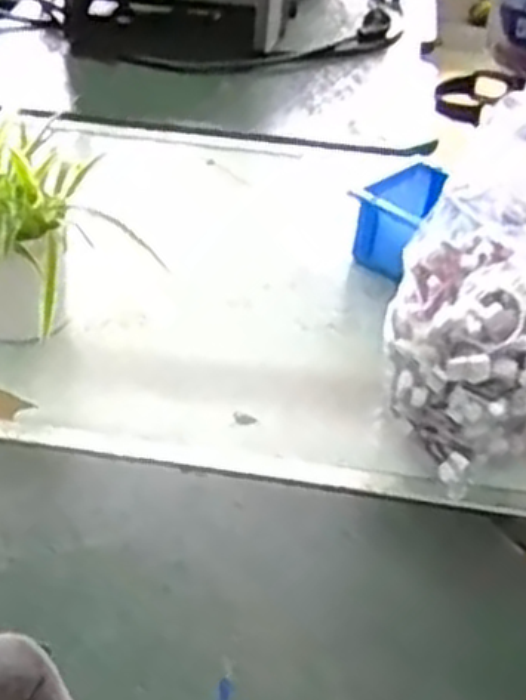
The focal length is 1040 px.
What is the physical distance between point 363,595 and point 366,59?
87.7cm

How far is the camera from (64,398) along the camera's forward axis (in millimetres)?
804

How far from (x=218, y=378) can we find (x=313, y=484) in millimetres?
134

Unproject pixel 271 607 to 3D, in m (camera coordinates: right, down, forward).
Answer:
(0.006, 0.170, 0.674)

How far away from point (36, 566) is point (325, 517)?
0.682ft

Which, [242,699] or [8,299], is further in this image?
[8,299]

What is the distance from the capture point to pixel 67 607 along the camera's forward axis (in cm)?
64.1

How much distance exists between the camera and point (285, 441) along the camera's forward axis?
2.636 ft

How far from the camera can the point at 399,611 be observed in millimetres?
689

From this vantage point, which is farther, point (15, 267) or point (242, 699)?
point (15, 267)

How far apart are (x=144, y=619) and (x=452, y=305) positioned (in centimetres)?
30.4

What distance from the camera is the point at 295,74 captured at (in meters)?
1.344

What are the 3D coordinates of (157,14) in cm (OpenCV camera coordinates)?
(-14.0, -43.4, 140.3)

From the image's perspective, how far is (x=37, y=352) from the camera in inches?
34.11

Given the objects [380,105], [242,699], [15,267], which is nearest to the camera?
[242,699]

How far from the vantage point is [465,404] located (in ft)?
2.451

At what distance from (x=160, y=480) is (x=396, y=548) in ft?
0.570

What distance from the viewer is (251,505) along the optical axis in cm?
73.7

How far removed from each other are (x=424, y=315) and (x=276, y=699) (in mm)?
299

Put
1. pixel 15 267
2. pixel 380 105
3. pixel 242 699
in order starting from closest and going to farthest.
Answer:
pixel 242 699
pixel 15 267
pixel 380 105

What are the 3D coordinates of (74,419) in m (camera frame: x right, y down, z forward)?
(-0.145, 0.054, 0.788)

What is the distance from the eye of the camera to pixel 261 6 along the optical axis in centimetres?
133.9
